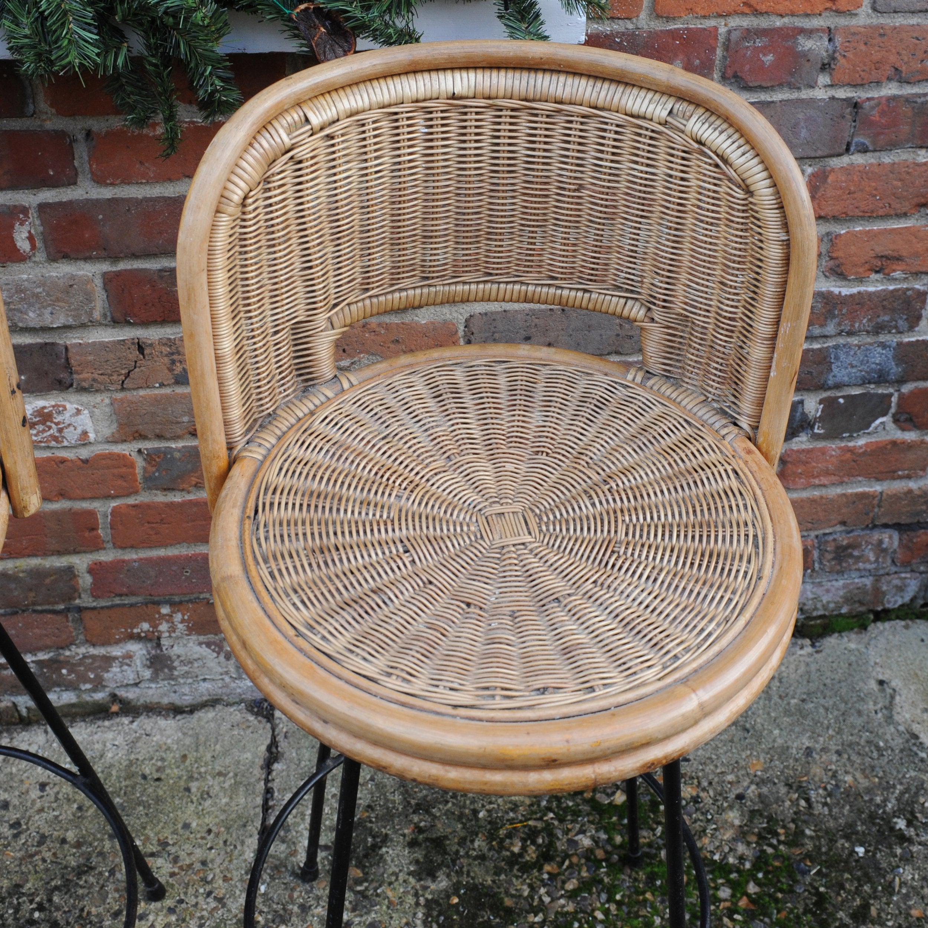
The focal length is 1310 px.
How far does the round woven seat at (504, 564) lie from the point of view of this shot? 101 cm
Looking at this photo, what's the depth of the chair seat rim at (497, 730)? 87 cm
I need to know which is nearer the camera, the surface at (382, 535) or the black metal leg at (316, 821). the surface at (382, 535)
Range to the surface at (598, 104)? 107 cm
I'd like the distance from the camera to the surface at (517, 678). 91 cm
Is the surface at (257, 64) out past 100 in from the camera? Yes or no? no
